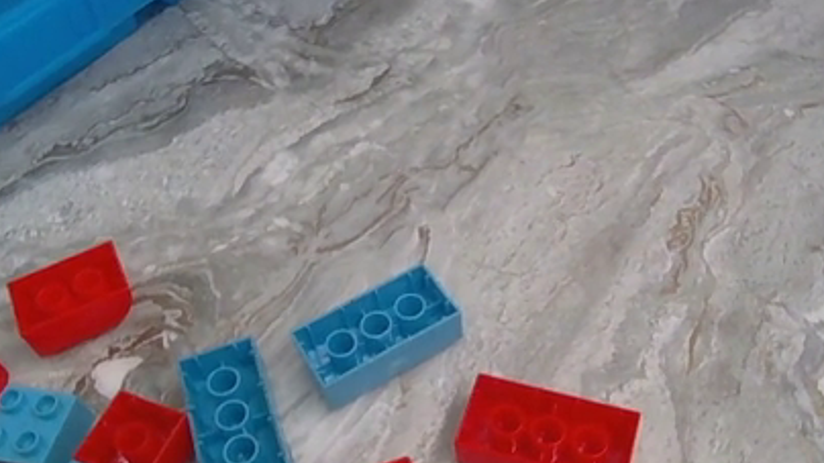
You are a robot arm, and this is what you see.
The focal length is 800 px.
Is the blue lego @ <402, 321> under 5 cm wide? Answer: yes
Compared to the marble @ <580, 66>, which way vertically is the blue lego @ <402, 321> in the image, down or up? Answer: down
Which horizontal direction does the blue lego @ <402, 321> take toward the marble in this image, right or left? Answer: right
